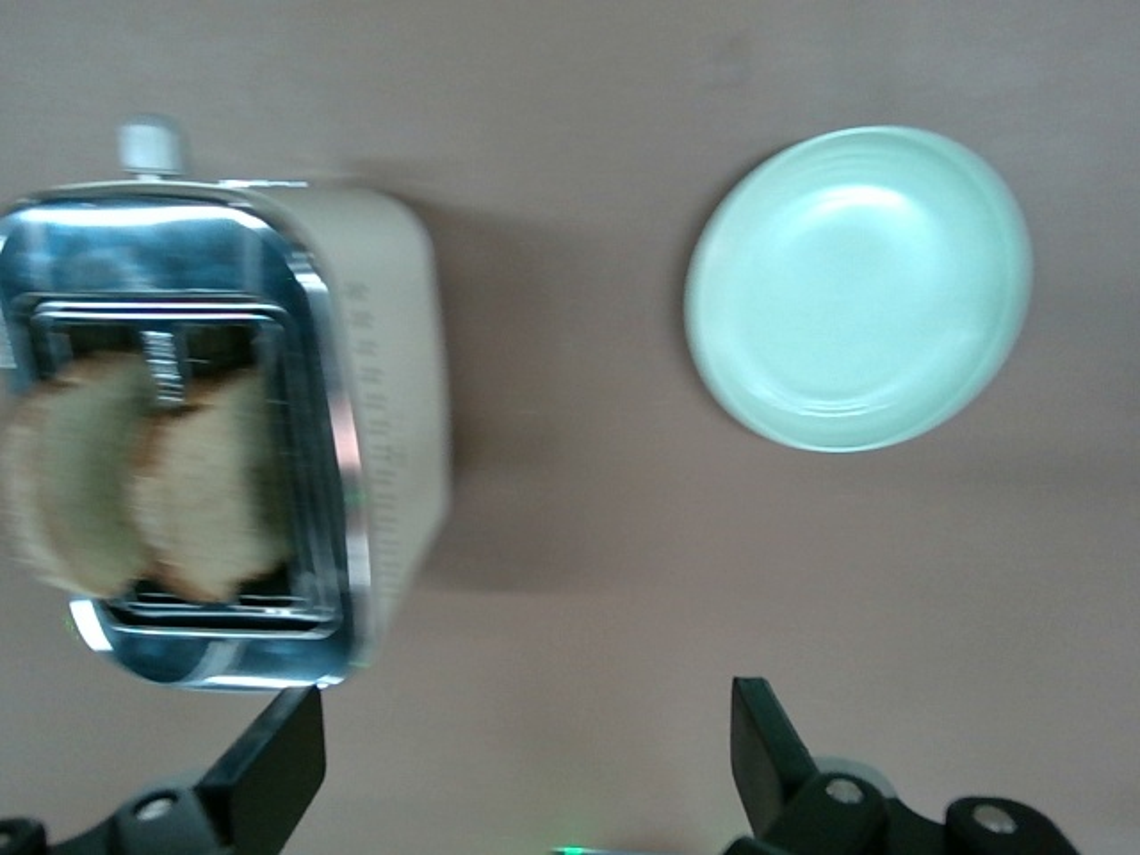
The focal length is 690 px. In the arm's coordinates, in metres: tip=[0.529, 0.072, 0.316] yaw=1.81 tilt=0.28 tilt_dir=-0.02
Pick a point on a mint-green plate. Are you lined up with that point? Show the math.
Mint-green plate: pixel (857, 298)
Spot straight below the gripper: (593, 359)
Offset right in the image ≈ 0.169 m
Offset up in the image ≈ 0.041 m
Image right, in the arm's axes = (cos(yaw), sin(yaw)) = (cos(1.81), sin(1.81)) = (-0.237, 0.972)
Image up, in the arm's axes = (-sin(yaw), cos(yaw)) = (-0.972, -0.237)
Move = offset right × image right + offset up × image up = 0.169 × (-0.237, 0.972) + 0.041 × (-0.972, -0.237) = (-0.080, 0.155) m
Target = tip + move = (0.529, 0.072) + (-0.080, 0.155) = (0.449, 0.227) m
Length of the move = √((-0.080)² + 0.155²) = 0.174 m
Lined up (within 0.02 m)? 0.174 ≥ 0.02, so no
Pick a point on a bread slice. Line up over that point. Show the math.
Bread slice: pixel (73, 435)
Spot straight below the gripper: (593, 359)
Offset right in the image ≈ -0.207 m
Offset up in the image ≈ 0.020 m (as if seen from straight overhead; perspective puts the point's pixel below the landing spot)
Image right, in the arm's axes = (cos(yaw), sin(yaw)) = (cos(1.81), sin(1.81)) = (-0.237, 0.972)
Image up, in the arm's axes = (-sin(yaw), cos(yaw)) = (-0.972, -0.237)
Move = offset right × image right + offset up × image up = -0.207 × (-0.237, 0.972) + 0.020 × (-0.972, -0.237) = (0.030, -0.206) m
Target = tip + move = (0.529, 0.072) + (0.030, -0.206) = (0.559, -0.134) m
Length of the move = √(0.030² + (-0.206)²) = 0.208 m
Lined up to begin with (within 0.02 m)? 0.208 ≥ 0.02, so no
